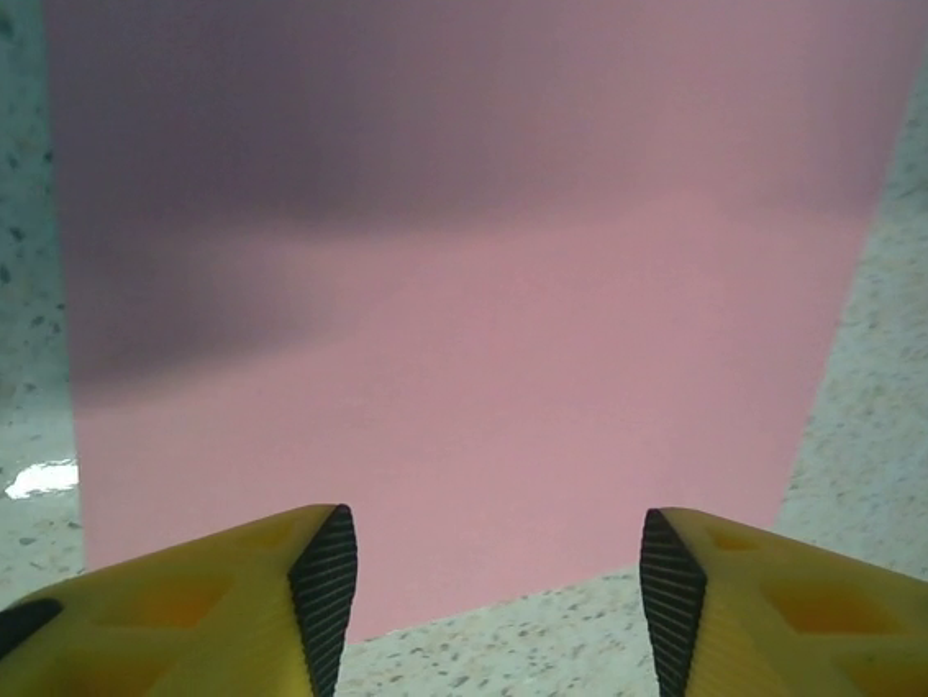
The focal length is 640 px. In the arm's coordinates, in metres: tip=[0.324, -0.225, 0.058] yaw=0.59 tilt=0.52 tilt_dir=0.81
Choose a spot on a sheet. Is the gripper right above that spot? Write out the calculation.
Sheet: pixel (458, 287)
Spot straight below the gripper: (389, 399)
Offset right in the image: about 0.016 m
Offset up in the image: about 0.022 m
Image right, in the arm's axes = (cos(yaw), sin(yaw)) = (cos(0.59), sin(0.59)) = (0.831, 0.556)
Image up, in the arm's axes = (-sin(yaw), cos(yaw)) = (-0.556, 0.831)
Move = offset right * image right + offset up * image up = 0.016 * (0.831, 0.556) + 0.022 * (-0.556, 0.831) = (0.001, 0.027) m
New position = tip + move = (0.324, -0.225) + (0.001, 0.027) = (0.325, -0.198) m
Distance to move = sqrt(0.001^2 + 0.027^2) = 0.027 m
Lined up (within 0.02 m)? 0.027 >= 0.02, so no
